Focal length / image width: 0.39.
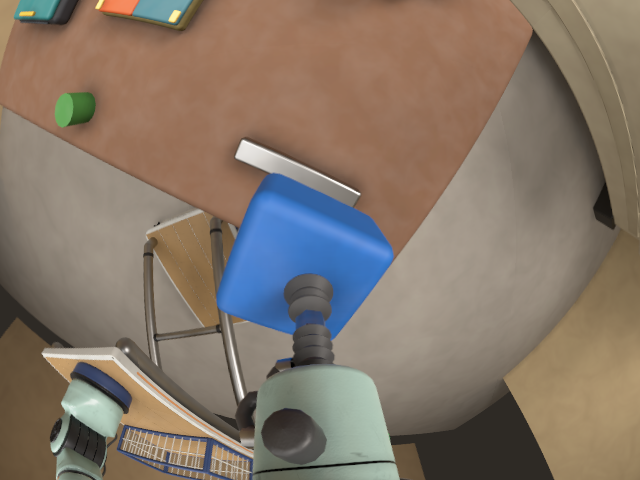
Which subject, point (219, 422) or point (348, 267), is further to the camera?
point (219, 422)

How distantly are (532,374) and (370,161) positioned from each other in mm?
4076

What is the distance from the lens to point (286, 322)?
0.131m

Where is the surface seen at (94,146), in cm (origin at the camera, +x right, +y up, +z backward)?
(-41.8, 17.3, -30.4)

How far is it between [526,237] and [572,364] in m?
2.438

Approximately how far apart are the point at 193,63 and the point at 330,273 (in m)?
0.377

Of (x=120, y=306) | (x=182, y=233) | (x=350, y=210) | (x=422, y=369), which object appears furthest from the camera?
(x=422, y=369)

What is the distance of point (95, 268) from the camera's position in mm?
1305

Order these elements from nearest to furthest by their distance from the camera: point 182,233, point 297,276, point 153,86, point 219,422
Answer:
point 297,276 → point 153,86 → point 219,422 → point 182,233

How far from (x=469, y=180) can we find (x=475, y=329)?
1468 millimetres

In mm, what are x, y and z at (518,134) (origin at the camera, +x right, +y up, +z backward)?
(1228, 653, -1102)

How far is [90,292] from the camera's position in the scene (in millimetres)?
1402

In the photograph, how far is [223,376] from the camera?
75.35 inches

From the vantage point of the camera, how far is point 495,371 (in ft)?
8.202

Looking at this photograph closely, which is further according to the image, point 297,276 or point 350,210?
point 350,210

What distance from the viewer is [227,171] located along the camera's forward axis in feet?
1.190

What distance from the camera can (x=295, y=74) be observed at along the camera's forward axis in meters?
0.303

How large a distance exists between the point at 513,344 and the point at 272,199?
343.9 centimetres

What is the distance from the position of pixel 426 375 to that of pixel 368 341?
105.9cm

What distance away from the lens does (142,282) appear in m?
1.386

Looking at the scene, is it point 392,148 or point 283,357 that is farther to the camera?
point 283,357

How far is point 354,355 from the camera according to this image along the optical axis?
185.2 cm

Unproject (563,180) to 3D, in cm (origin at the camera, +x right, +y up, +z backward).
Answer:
(192.2, 47.0, -125.8)
